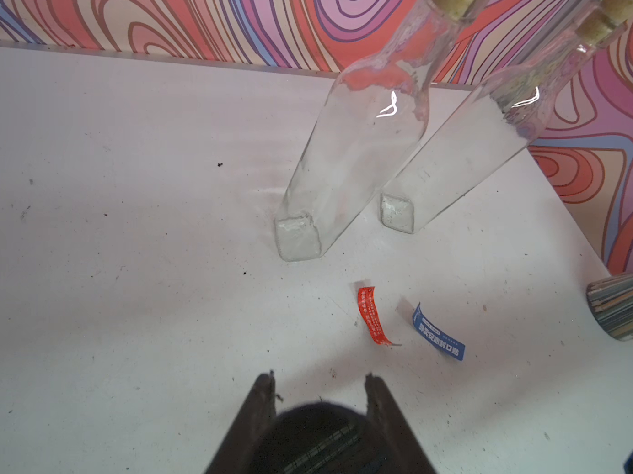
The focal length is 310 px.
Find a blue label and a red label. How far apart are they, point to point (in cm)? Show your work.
Blue label: pixel (428, 329), depth: about 34.5 cm
Red label: pixel (367, 293), depth: about 33.8 cm
Gap across the image: about 8.0 cm
Depth gap = 34.5 - 33.8 = 0.7 cm
Distance = sqrt(gap across the image^2 + depth gap^2) = sqrt(8.0^2 + 0.7^2) = 8.0 cm
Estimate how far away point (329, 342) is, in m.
0.30
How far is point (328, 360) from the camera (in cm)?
29.7
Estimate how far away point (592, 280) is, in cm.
49.7
